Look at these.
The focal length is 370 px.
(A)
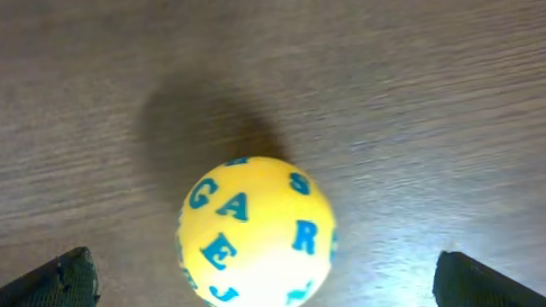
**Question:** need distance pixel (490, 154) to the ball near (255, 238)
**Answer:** approx 14.2 cm

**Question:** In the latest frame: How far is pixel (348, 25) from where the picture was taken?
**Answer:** It's roughly 17.9 cm from the lens.

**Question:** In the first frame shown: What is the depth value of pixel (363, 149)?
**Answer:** Maybe 19.0 cm.

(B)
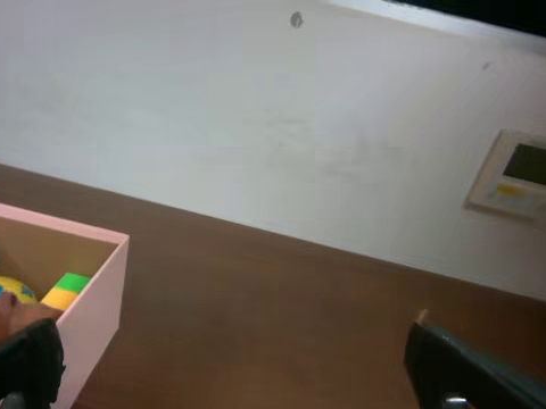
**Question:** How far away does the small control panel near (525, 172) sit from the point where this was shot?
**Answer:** 59.3 cm.

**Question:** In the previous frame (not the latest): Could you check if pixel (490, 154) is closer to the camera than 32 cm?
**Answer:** yes

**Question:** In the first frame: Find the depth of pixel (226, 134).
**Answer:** The camera is 18.5 cm from pixel (226, 134).

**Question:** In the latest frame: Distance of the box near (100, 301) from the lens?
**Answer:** I'd say 27.8 cm.

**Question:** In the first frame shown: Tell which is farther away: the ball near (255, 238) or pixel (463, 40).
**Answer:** That's pixel (463, 40).

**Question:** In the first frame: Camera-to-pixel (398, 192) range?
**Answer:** Its depth is about 19.5 cm.

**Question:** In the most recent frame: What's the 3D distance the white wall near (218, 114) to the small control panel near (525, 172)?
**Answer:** approx 47.6 cm

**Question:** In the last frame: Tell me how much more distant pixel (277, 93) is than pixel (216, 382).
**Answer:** by 23.7 cm

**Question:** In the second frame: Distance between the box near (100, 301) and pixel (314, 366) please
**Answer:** My estimate is 22.3 cm.

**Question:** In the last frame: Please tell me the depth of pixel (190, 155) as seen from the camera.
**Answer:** Roughly 60.3 cm from the viewpoint.

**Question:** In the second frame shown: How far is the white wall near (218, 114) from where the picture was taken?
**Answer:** I'd estimate 57.7 cm.

